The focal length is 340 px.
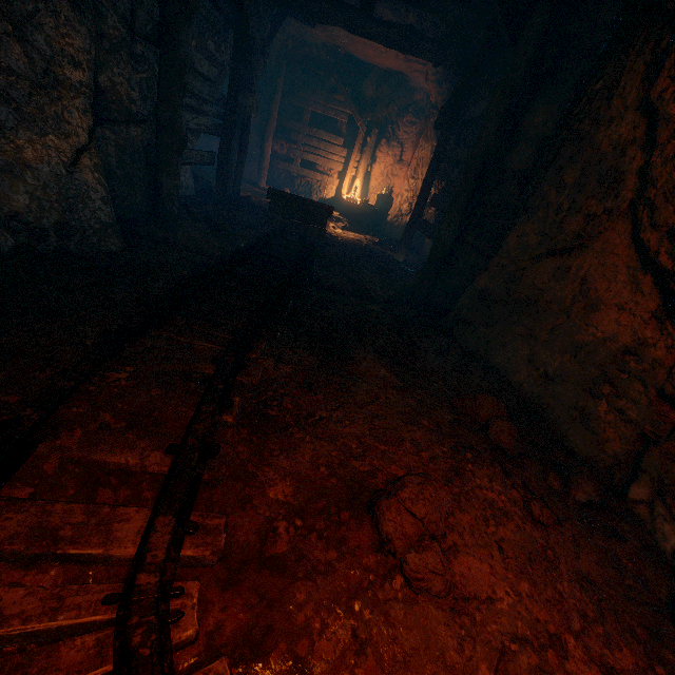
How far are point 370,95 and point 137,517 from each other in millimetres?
13108

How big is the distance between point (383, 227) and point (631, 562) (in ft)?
32.8

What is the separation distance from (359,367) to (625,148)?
9.57ft

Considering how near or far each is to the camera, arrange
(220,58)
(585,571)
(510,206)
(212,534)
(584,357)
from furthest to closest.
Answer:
(220,58) → (510,206) → (584,357) → (585,571) → (212,534)

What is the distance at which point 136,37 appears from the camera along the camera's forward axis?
402 cm

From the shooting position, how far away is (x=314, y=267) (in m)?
5.33

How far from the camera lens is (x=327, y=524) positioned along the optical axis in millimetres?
1638

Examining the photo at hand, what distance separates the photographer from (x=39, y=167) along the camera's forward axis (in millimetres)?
3045

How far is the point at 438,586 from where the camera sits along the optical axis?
1447 millimetres

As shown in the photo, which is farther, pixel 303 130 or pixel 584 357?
pixel 303 130

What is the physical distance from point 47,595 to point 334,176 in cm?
1331

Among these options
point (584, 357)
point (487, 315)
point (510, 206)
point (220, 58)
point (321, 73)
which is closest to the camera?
point (584, 357)

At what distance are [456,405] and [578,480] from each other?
3.14ft

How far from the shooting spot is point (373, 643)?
4.30 ft

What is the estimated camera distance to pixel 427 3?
18.1 ft

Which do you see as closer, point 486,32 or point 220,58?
point 486,32

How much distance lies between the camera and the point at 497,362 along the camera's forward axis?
357 centimetres

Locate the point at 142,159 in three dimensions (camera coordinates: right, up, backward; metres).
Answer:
(-2.66, 2.43, -4.62)

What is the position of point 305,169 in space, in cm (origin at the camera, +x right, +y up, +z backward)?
(-117, 612, -1228)

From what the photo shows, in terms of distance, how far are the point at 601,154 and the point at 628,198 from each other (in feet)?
1.99

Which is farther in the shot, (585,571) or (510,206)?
(510,206)

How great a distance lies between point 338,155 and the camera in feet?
40.3

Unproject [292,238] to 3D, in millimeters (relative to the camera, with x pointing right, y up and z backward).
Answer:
(-880, 1937, -6629)
